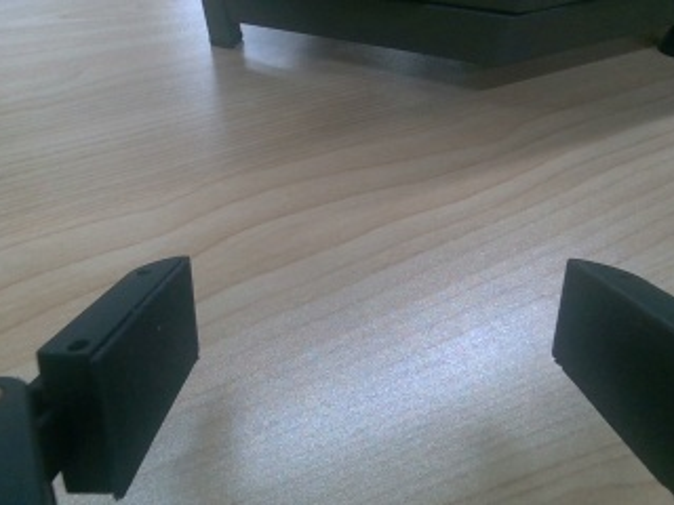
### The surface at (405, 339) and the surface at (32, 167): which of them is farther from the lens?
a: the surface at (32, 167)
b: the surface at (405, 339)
a: the surface at (32, 167)

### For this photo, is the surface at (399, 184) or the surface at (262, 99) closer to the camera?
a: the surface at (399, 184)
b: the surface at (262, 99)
a: the surface at (399, 184)

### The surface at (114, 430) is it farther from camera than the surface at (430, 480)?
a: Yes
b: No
b: No

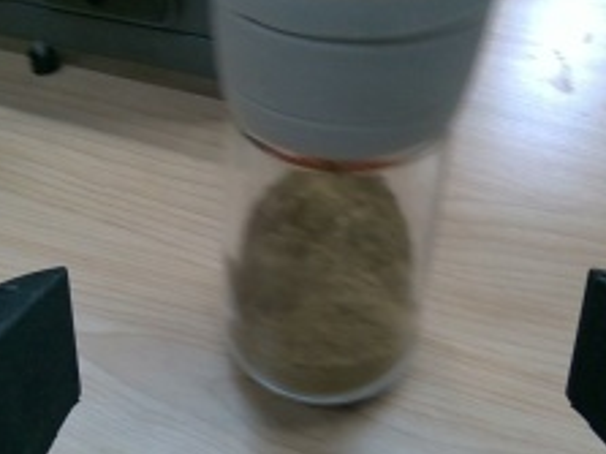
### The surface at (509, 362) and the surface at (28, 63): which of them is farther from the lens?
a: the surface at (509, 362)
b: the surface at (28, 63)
b: the surface at (28, 63)

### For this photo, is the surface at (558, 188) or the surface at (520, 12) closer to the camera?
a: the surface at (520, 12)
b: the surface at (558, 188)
b: the surface at (558, 188)

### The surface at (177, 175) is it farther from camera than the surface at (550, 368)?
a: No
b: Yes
b: Yes

